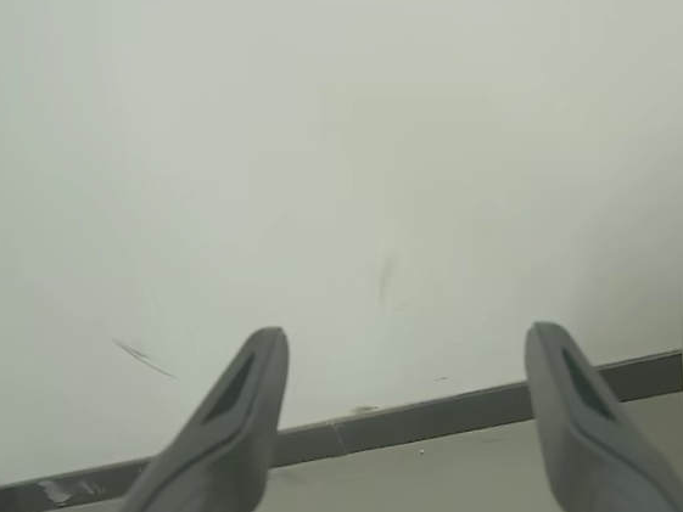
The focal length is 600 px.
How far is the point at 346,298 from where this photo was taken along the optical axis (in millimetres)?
562

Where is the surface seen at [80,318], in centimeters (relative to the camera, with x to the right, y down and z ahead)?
(-25.3, 6.1, 60.8)

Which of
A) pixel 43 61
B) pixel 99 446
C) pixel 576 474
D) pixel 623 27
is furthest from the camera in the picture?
pixel 99 446

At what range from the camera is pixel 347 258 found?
1.786 feet

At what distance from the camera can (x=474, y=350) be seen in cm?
57.4

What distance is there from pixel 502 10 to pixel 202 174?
0.844 ft

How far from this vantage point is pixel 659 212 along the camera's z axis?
49.0 cm

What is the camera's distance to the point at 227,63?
485mm

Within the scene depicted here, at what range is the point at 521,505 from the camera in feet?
1.669

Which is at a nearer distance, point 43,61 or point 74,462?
point 43,61

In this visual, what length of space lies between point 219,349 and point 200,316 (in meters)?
0.040

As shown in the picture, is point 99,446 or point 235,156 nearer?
point 235,156

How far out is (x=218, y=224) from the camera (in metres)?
0.546

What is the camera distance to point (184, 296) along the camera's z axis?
582 millimetres

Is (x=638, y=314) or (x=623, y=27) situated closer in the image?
(x=623, y=27)

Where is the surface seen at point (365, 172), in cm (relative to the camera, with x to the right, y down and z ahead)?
(2.1, -6.5, 50.7)

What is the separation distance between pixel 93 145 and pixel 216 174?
10.1 cm

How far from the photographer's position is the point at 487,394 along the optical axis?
0.594m

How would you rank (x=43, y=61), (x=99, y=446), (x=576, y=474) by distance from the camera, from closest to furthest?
(x=576, y=474) < (x=43, y=61) < (x=99, y=446)

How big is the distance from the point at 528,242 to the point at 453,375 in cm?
15.5

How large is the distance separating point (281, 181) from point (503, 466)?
33.4cm

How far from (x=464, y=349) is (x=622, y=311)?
14.6cm

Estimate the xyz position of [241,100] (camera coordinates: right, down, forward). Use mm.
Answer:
(-74, -115, 495)
